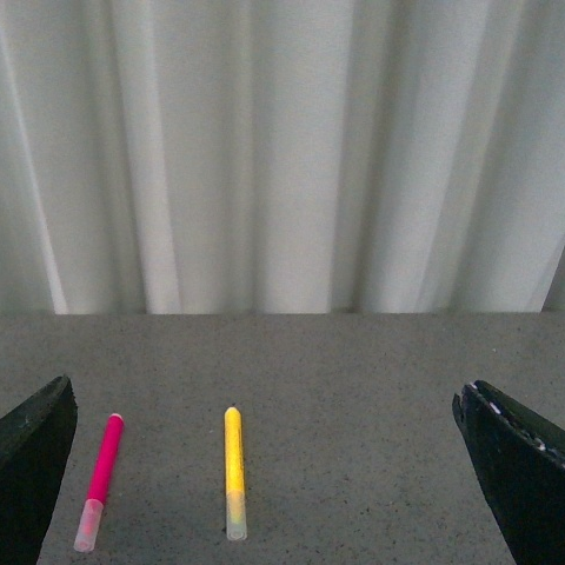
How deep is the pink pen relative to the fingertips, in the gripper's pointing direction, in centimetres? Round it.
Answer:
25 cm
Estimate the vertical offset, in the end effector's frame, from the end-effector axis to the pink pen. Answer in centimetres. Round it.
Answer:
27 cm down
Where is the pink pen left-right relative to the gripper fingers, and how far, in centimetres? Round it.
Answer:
11 cm left
